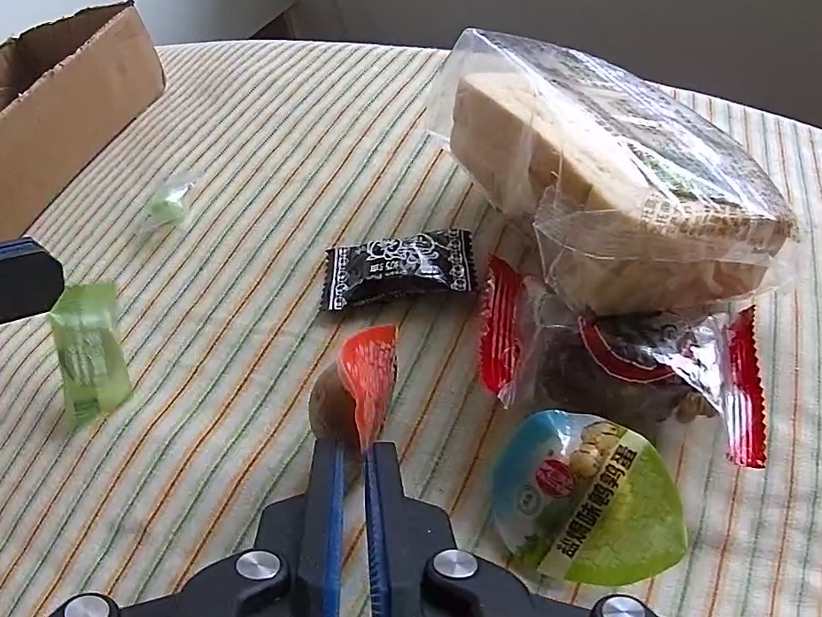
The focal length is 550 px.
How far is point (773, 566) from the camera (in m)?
0.099
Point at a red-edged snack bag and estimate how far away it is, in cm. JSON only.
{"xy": [625, 369], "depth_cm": 11.8}
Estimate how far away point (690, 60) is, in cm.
49.1
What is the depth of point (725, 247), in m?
0.113
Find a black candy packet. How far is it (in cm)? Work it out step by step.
Location: (433, 261)
Edges: (324, 279), (473, 258)
Size in the image = √((473 − 324)² + (279 − 258)²) = 150 px
Real size ≈ 5.1 cm
Distance from the camera = focal length × real size / size in the image = 550 × 5.1 / 150 = 18.7 cm
